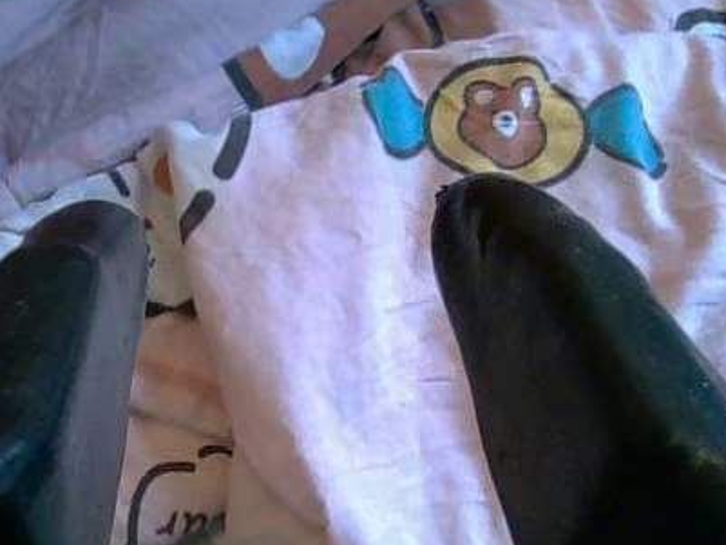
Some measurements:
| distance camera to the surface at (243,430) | 0.259 m |
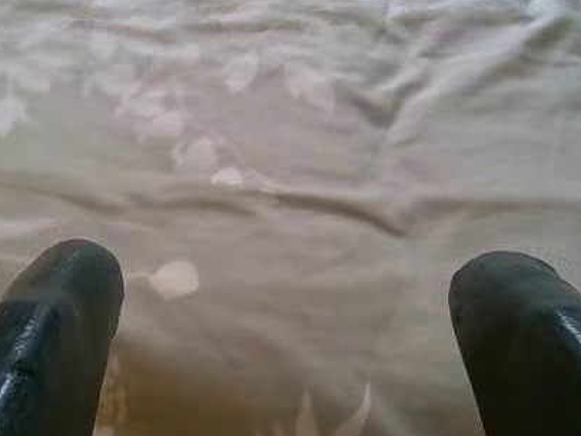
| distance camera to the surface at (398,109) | 0.311 m |
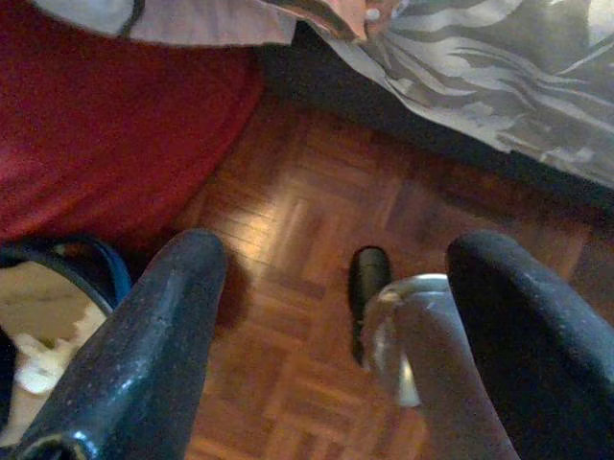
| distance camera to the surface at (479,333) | 0.087 m |
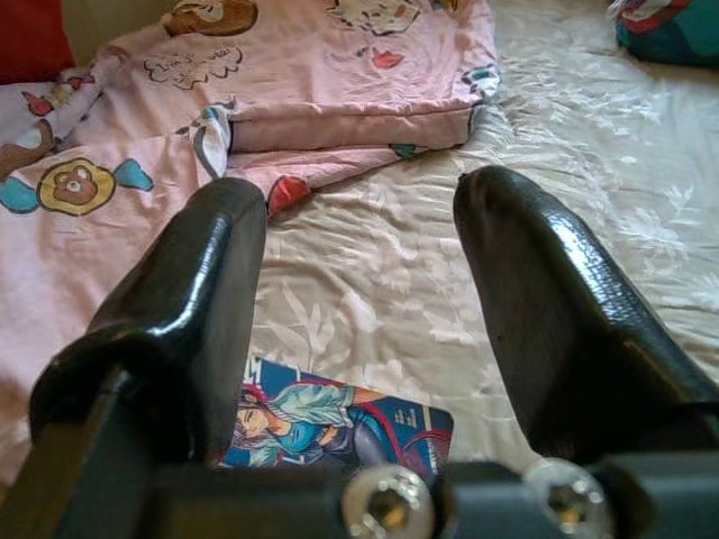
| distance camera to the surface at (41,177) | 0.437 m |
